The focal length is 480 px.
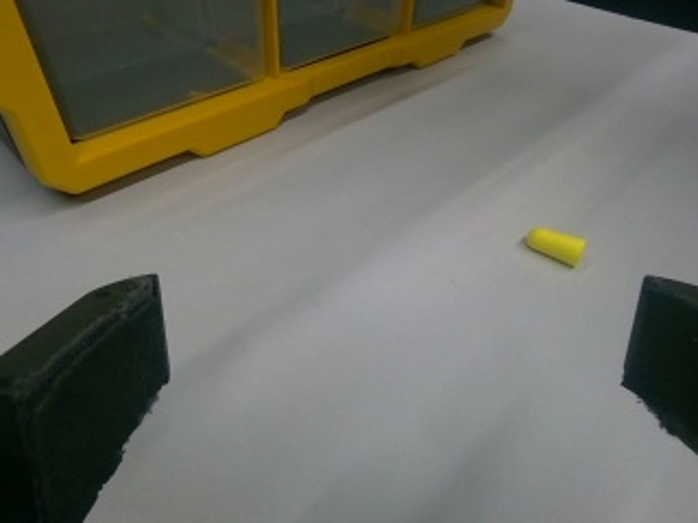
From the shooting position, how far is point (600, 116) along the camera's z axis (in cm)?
32.3

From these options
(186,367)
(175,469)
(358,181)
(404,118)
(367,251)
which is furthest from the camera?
(404,118)

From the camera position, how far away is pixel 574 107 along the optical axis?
330 mm

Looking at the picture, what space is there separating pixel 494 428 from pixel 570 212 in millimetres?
136

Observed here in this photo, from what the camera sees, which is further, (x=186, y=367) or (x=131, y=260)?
(x=131, y=260)

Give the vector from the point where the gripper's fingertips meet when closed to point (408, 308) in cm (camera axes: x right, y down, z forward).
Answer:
(1.4, 1.2, 8.0)

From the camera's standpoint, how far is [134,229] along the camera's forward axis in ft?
0.713

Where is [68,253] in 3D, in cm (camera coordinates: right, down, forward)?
(-12.1, -0.3, 20.4)

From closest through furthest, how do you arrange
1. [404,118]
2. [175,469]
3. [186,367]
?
[175,469] < [186,367] < [404,118]

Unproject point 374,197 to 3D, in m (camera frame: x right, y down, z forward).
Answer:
(0.013, -0.033, 0.244)

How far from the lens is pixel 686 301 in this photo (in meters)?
0.069

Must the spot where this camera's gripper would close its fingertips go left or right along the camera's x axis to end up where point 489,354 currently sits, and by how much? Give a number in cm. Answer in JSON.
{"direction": "right", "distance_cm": 4.3}

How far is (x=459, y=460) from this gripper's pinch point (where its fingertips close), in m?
0.072

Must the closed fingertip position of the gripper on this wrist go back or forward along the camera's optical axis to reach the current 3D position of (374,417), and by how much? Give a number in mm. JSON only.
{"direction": "forward", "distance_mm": 46}

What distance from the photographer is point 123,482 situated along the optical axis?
140 millimetres

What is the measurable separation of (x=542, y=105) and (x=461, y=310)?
0.679 feet

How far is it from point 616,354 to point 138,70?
23.7 centimetres

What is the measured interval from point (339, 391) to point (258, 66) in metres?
0.191

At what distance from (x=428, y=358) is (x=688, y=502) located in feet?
0.297

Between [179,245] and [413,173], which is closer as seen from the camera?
[179,245]

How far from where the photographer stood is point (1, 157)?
0.250 meters

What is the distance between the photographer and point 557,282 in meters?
0.208

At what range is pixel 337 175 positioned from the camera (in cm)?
25.6

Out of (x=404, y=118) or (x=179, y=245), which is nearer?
(x=179, y=245)

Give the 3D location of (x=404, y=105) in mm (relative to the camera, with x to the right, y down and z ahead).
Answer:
(38, -105, 318)

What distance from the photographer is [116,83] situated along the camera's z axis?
0.694 feet

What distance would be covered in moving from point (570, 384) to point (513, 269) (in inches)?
2.32
